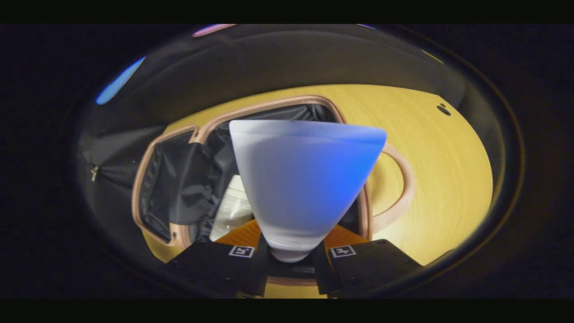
nearer to lens (the surface at [221, 160] / the surface at [176, 235])	surface at [176, 235]
farthest of the surface at [305, 219] and the surface at [277, 67]	surface at [277, 67]
estimated depth of the surface at [335, 255] (centimeters)	6.4
straight-line distance the surface at [284, 64] to the surface at [305, 219] (centimeters)	33.1
